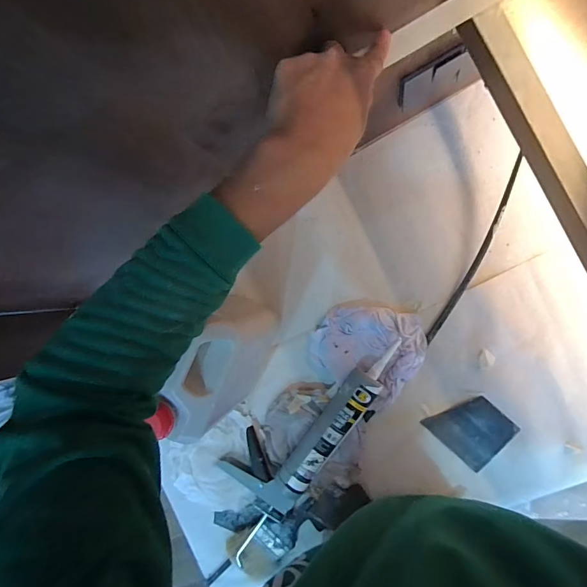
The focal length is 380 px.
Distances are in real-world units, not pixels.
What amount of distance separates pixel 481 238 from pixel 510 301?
108mm

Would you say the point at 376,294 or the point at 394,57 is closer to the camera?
the point at 394,57

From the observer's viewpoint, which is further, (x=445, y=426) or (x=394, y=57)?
(x=445, y=426)

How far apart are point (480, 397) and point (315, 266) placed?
0.333 meters

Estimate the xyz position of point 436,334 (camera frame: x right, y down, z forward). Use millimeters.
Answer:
(227, 65, 605)

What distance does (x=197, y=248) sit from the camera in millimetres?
275

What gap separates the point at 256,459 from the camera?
63.2cm

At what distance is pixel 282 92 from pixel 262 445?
1.763 feet

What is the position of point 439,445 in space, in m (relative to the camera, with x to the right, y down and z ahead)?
(0.234, 0.244, 0.607)

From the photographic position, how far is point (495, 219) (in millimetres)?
561

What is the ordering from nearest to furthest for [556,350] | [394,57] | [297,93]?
[297,93]
[394,57]
[556,350]

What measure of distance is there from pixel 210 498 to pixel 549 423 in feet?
1.869

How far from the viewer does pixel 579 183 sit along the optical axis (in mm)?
355

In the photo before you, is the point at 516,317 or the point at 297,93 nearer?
the point at 297,93

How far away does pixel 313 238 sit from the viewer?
63.8 cm

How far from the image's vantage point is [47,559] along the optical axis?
8.40 inches

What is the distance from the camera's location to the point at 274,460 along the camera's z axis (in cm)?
63.7

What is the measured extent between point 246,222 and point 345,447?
1.538ft

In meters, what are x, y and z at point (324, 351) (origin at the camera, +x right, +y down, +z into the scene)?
(0.052, 0.096, 0.631)

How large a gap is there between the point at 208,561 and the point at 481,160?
2.682 feet

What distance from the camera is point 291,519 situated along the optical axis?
641mm

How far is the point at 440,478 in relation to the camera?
601 millimetres

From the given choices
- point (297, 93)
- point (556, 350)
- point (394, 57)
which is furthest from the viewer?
point (556, 350)
